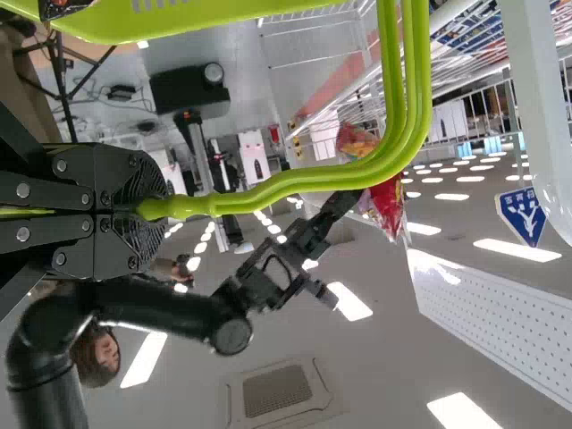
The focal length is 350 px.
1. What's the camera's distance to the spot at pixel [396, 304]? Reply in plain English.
Its depth is about 387.9 cm.
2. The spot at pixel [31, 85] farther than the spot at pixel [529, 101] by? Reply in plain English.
134.8 cm more distance.
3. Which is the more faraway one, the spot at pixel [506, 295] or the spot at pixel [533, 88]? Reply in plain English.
The spot at pixel [506, 295].
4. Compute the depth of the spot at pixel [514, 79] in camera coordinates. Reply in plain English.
The spot at pixel [514, 79] sits about 19.8 cm away.
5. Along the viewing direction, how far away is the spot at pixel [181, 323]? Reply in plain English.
Roughly 54.3 cm from the viewpoint.
